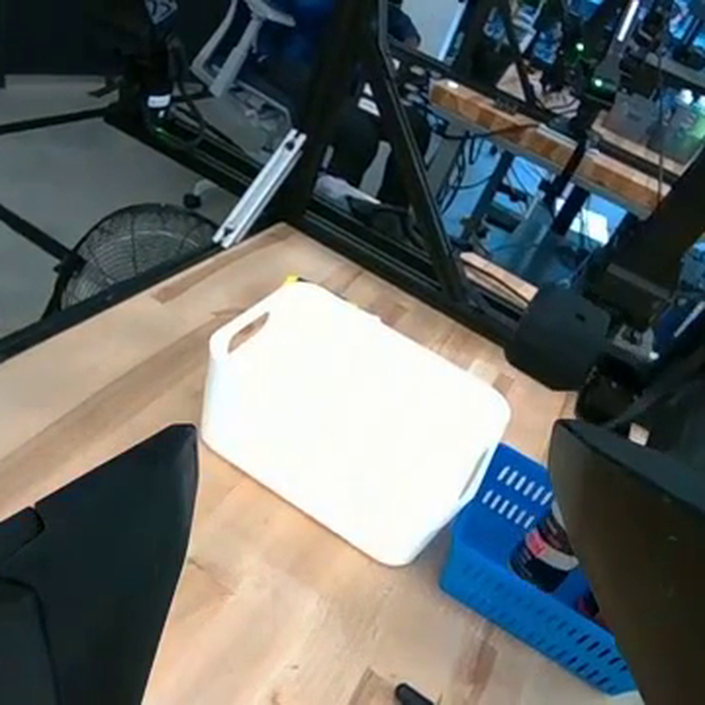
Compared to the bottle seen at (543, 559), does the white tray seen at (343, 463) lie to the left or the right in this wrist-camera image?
left
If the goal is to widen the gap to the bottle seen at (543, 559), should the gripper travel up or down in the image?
up
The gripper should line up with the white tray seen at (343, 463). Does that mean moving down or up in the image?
down
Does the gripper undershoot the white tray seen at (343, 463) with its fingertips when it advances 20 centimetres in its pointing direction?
yes
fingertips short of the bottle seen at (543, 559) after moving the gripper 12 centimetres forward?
yes
